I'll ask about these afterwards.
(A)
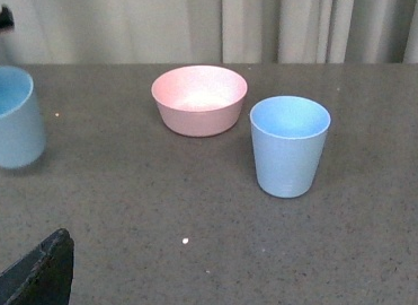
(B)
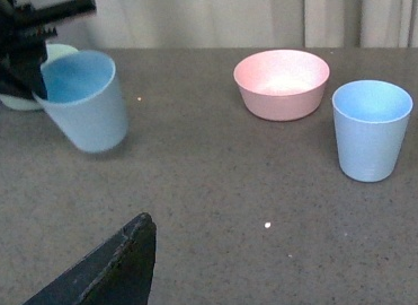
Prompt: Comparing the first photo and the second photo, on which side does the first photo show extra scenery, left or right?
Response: right

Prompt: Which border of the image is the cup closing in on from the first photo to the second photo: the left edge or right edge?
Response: right edge

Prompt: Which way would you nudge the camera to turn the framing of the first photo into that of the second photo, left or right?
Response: left

